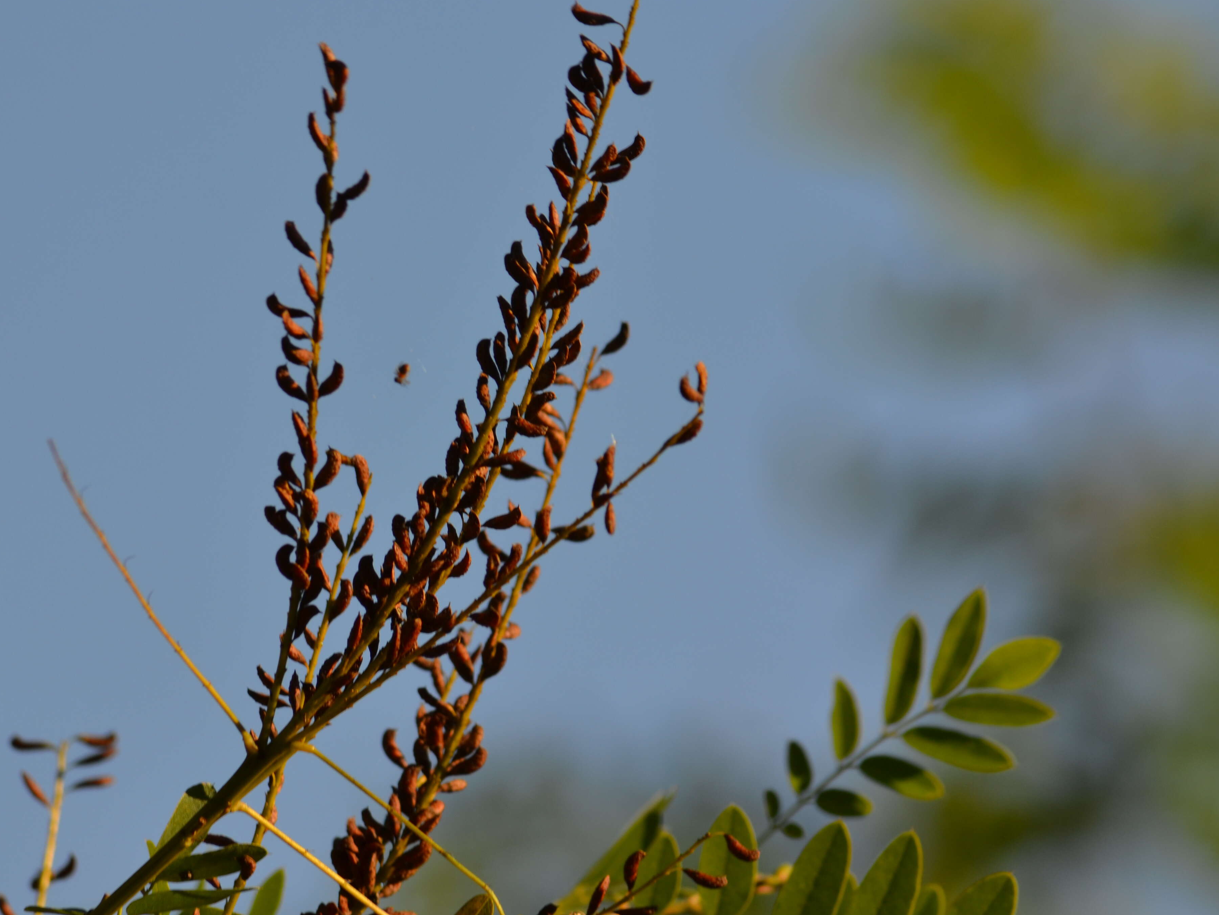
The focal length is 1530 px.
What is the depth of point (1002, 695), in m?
0.399
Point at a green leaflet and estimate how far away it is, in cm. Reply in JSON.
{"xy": [178, 900], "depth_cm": 28.5}
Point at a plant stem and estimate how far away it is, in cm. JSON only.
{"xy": [48, 851], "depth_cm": 35.0}
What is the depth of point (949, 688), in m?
0.407
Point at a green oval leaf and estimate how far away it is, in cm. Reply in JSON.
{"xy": [727, 866], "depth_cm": 37.0}
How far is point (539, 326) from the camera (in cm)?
28.9
